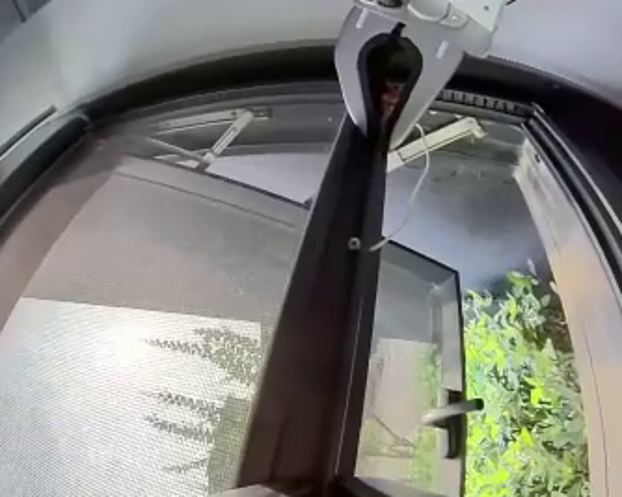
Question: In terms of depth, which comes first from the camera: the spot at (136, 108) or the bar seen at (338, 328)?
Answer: The bar seen at (338, 328).

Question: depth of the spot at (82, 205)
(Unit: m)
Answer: 0.474 meters.

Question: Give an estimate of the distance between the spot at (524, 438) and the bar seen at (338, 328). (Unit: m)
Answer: 0.507 meters.

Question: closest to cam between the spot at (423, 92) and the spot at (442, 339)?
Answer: The spot at (423, 92).

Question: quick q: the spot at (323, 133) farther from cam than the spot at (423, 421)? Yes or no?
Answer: Yes.

